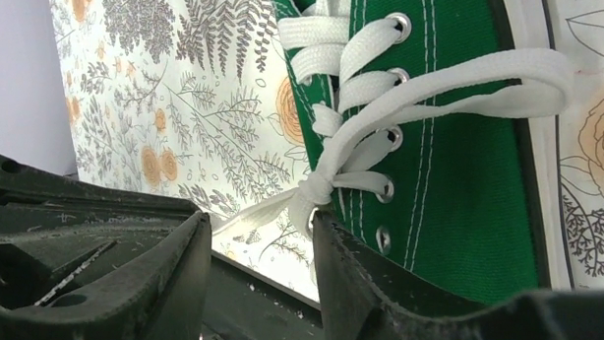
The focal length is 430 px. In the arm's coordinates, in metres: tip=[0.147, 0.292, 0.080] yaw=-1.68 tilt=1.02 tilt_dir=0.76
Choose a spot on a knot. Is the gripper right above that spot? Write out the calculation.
Knot: at (316, 187)
Spot straight below the gripper: (391, 180)
Gap right in the image ≈ 0.017 m (as if seen from straight overhead; perspective puts the point's pixel left of the landing spot)
Gap up in the image ≈ 0.016 m
Image right, in the arm's axes = (cos(yaw), sin(yaw)) = (cos(-1.68), sin(-1.68)) = (-0.109, -0.994)
Image up, in the arm's axes = (-sin(yaw), cos(yaw)) = (0.994, -0.109)
Move = gap right × image right + gap up × image up = 0.017 × (-0.109, -0.994) + 0.016 × (0.994, -0.109) = (0.014, -0.019) m
New position = tip + move = (0.147, 0.292) + (0.014, -0.019) = (0.161, 0.273) m
Distance to move = √(0.014² + (-0.019)²) = 0.024 m
Lined up (within 0.02 m)? 0.024 ≥ 0.02, so no
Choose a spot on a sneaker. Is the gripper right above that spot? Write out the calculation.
Sneaker: at (414, 30)
Spot straight below the gripper: (391, 180)
Gap right in the image ≈ 0.028 m
Gap up in the image ≈ 0.063 m
Image right, in the arm's axes = (cos(yaw), sin(yaw)) = (cos(-1.68), sin(-1.68)) = (-0.109, -0.994)
Image up, in the arm's axes = (-sin(yaw), cos(yaw)) = (0.994, -0.109)
Move = gap right × image right + gap up × image up = 0.028 × (-0.109, -0.994) + 0.063 × (0.994, -0.109) = (0.060, -0.035) m
New position = tip + move = (0.147, 0.292) + (0.060, -0.035) = (0.207, 0.257) m
Distance to move = √(0.060² + (-0.035)²) = 0.069 m
Lined up (within 0.02 m)? 0.069 ≥ 0.02, so no
